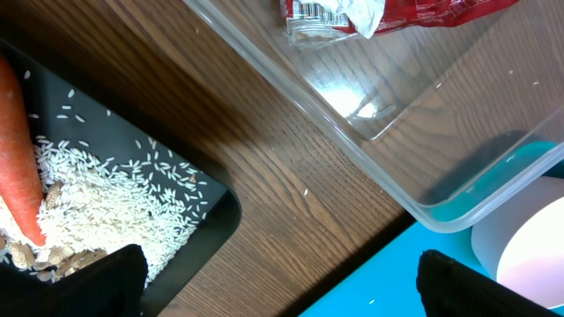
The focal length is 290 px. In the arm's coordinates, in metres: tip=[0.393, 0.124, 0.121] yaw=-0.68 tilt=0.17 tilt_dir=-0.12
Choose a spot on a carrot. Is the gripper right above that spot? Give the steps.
Carrot: at (20, 183)
Where the gripper would land: (257, 145)
Offset right in the picture ~ -0.150 m
Offset up in the picture ~ -0.013 m
Picture right, in the arm's axes = (cos(yaw), sin(yaw)) = (cos(-0.68), sin(-0.68)) = (0.778, -0.629)
Picture up, in the arm's axes = (-sin(yaw), cos(yaw)) = (0.629, 0.778)
Move = offset right * picture right + offset up * picture up = -0.150 * (0.778, -0.629) + (-0.013) * (0.629, 0.778) = (-0.125, 0.084) m
Goal = tip + move = (0.393, 0.124) + (-0.125, 0.084) = (0.268, 0.208) m
Length of the move = sqrt((-0.125)**2 + 0.084**2) = 0.151 m
Lined up (within 0.02 m)? 0.151 >= 0.02, so no
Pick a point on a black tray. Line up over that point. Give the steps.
Black tray: at (110, 135)
Where the gripper would land: (257, 145)
Offset right in the picture ~ -0.098 m
Offset up in the picture ~ 0.012 m
Picture right, in the arm's axes = (cos(yaw), sin(yaw)) = (cos(-0.68), sin(-0.68)) = (0.778, -0.629)
Picture up, in the arm's axes = (-sin(yaw), cos(yaw)) = (0.629, 0.778)
Move = offset right * picture right + offset up * picture up = -0.098 * (0.778, -0.629) + 0.012 * (0.629, 0.778) = (-0.069, 0.071) m
Goal = tip + move = (0.393, 0.124) + (-0.069, 0.071) = (0.324, 0.195) m
Length of the move = sqrt((-0.069)**2 + 0.071**2) = 0.099 m
Lined up already (within 0.02 m)? 0.099 >= 0.02, so no
